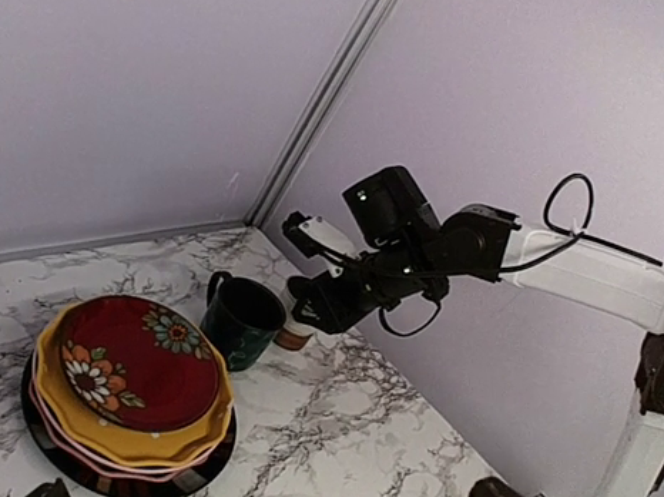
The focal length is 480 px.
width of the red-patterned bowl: 16.1 centimetres
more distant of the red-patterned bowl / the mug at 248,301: the mug
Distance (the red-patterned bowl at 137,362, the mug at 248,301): 19.8 centimetres
